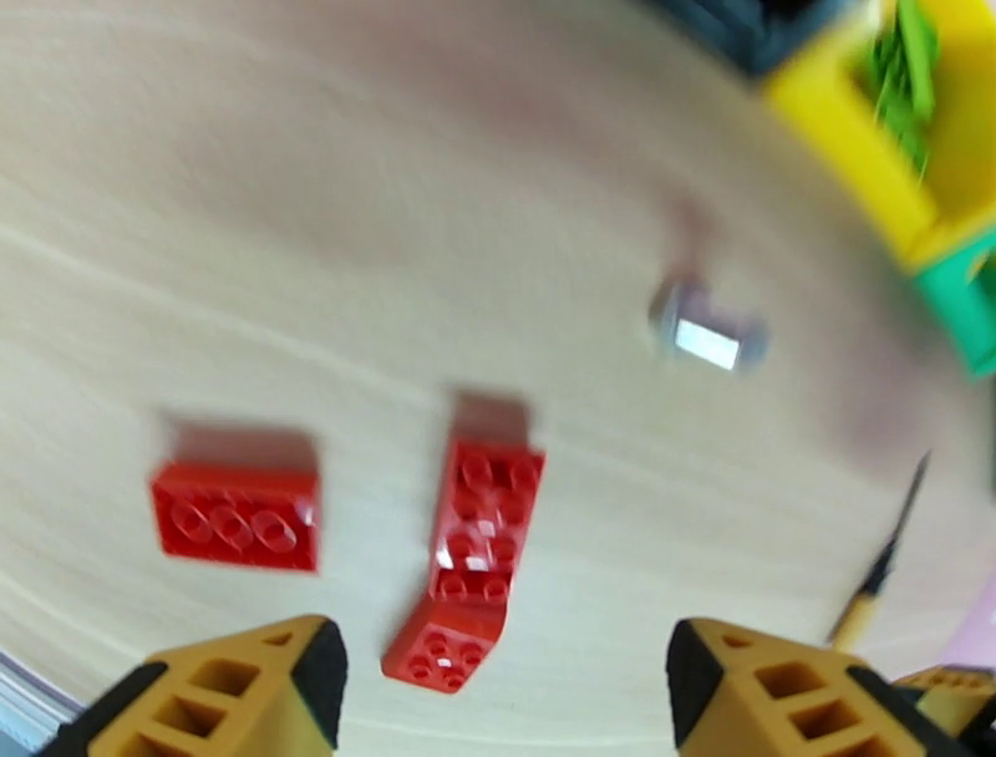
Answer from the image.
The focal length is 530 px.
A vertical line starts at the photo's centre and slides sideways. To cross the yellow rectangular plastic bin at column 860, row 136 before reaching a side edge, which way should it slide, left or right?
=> Right.
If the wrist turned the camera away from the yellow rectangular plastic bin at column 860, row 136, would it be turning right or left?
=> Left.
